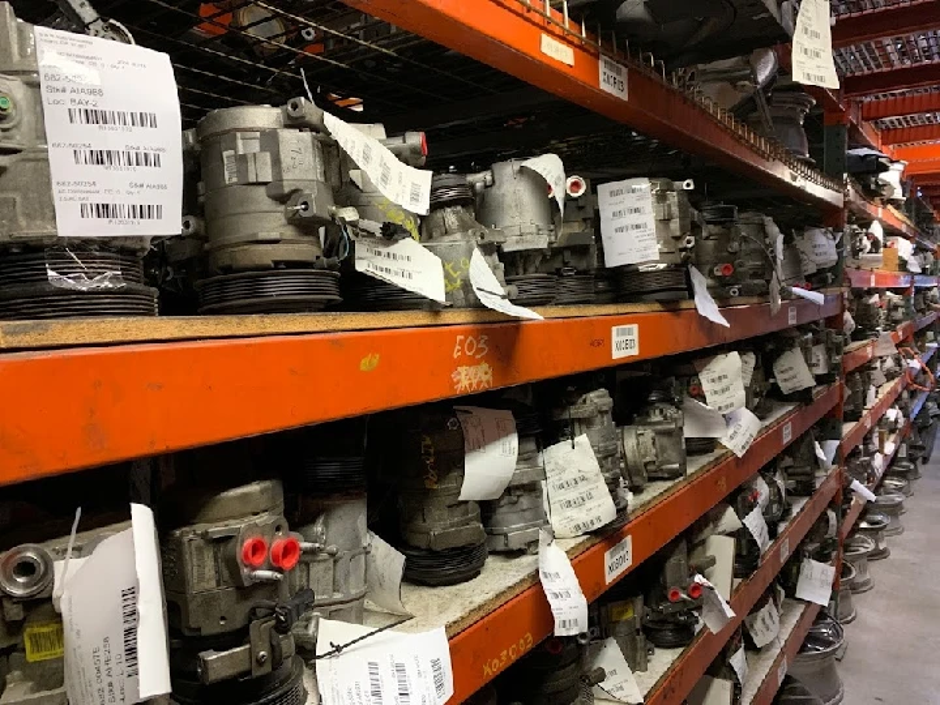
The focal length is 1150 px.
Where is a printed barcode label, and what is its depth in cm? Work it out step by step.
Location: (129, 629)
Edges: (128, 588), (131, 676)
Size in the image = √((131 - 128)² + (676 - 588)²) = 88 px
Real size ≈ 6.4 cm
Depth = focal length × real size / size in the image = 1150 × 6.4 / 88 = 83.6 cm
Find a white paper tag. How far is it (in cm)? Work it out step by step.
Location: (110, 136)
Edges: (81, 34), (133, 233)
Size in the image = √((133 - 81)² + (233 - 34)²) = 206 px
Real size ≈ 14.8 cm
Depth = focal length × real size / size in the image = 1150 × 14.8 / 206 = 82.6 cm
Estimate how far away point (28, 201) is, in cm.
81.5
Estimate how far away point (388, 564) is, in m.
1.146
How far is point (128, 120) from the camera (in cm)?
83.3
